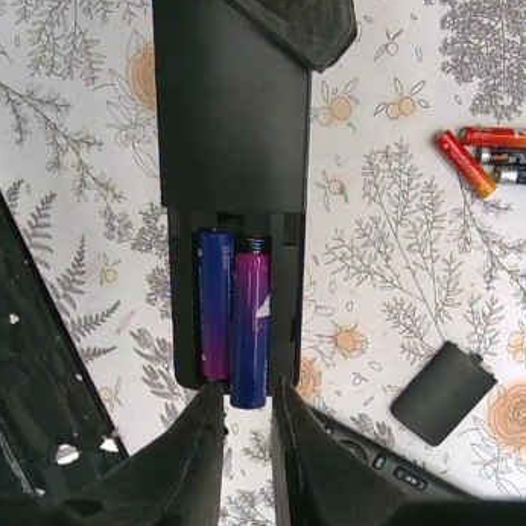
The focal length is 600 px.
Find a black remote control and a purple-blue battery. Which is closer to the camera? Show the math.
Black remote control: pixel (406, 475), depth ≈ 35.6 cm
Purple-blue battery: pixel (250, 323), depth ≈ 16.2 cm
Compare the depths: 16.2 < 35.6
Closer: purple-blue battery
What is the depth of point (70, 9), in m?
0.324
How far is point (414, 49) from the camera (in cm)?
32.4
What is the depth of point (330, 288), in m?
0.349
